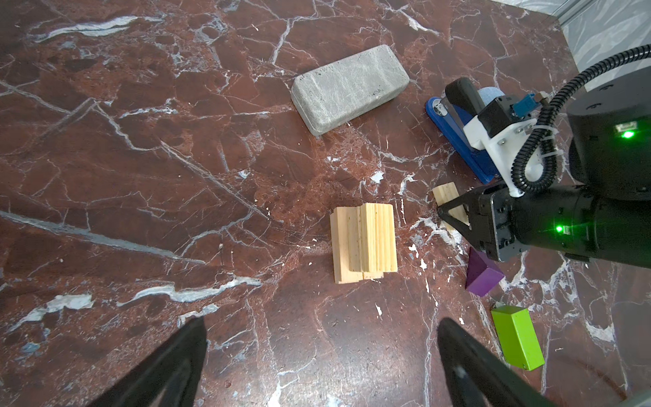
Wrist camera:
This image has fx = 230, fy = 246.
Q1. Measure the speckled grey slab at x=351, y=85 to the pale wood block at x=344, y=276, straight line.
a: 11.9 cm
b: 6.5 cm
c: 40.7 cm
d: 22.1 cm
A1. d

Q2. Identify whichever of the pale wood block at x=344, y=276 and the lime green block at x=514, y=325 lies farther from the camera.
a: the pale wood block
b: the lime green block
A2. b

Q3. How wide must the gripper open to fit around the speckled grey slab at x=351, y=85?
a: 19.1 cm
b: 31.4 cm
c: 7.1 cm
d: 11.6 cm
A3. c

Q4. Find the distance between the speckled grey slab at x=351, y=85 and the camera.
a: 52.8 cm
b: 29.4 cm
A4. b

